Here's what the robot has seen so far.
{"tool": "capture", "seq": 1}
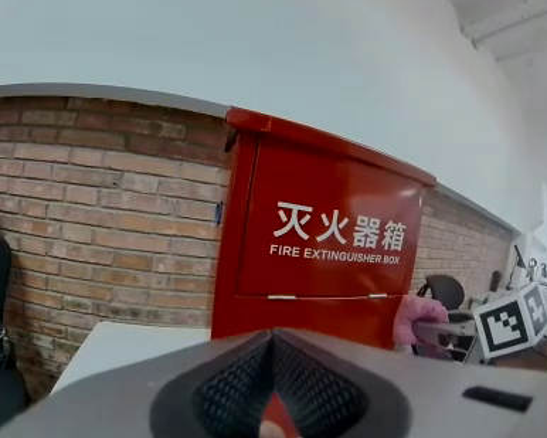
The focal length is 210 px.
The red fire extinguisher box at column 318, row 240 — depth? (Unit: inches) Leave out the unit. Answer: 10.8
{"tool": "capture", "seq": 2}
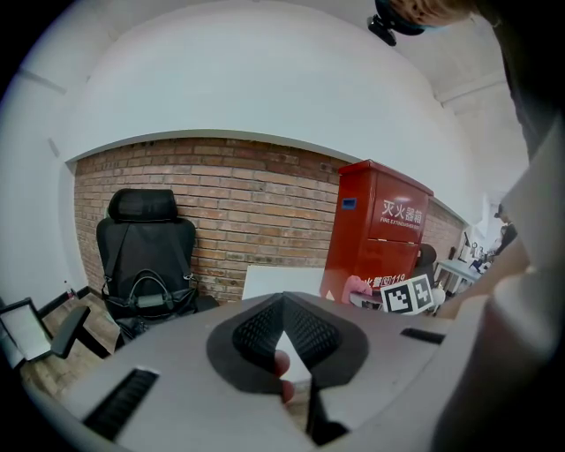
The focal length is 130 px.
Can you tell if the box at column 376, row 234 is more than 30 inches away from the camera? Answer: no
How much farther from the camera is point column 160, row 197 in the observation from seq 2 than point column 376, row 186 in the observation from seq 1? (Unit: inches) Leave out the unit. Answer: 8.7
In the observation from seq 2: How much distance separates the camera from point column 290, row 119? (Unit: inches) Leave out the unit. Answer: 20.4
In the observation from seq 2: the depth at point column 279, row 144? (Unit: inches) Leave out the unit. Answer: 24.5
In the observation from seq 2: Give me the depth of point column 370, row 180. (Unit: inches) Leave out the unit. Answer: 12.8
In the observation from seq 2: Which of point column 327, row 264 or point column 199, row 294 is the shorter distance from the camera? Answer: point column 327, row 264
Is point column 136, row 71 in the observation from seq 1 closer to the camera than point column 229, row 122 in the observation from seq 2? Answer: yes
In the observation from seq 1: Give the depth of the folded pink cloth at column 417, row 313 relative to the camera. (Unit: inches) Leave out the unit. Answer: 11.6
